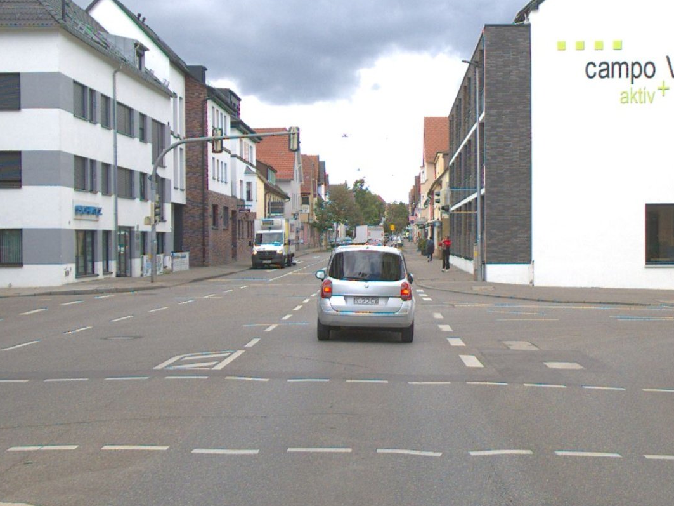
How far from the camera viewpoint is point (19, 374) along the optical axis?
13551 mm

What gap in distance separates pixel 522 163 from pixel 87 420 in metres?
31.4

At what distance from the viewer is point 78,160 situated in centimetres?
4125

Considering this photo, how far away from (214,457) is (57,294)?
1150 inches

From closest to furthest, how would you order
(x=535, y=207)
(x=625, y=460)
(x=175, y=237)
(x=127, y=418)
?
(x=625, y=460)
(x=127, y=418)
(x=535, y=207)
(x=175, y=237)

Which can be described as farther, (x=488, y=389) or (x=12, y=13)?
(x=12, y=13)

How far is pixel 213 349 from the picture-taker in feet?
52.3

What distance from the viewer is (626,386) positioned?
39.2ft

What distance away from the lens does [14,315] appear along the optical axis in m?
27.3

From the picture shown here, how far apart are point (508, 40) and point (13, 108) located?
18.8m

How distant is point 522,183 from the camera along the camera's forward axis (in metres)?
39.1

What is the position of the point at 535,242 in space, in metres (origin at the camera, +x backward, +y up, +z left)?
(-38.84, 0.40, -7.59)

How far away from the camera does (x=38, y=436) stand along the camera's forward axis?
28.8 feet

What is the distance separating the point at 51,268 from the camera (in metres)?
38.9

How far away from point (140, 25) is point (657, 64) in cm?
3219

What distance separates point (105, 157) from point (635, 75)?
22268 mm

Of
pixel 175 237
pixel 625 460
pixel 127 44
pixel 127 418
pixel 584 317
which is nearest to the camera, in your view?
pixel 625 460

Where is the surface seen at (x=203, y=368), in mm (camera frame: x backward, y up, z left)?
(-13368, -1417, 1722)

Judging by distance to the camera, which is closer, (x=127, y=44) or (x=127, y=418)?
(x=127, y=418)

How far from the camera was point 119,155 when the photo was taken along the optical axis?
153ft

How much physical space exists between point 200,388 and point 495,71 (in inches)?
1169

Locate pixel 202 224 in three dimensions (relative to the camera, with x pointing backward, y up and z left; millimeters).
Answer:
(-61636, 1620, 7985)

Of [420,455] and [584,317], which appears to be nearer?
[420,455]
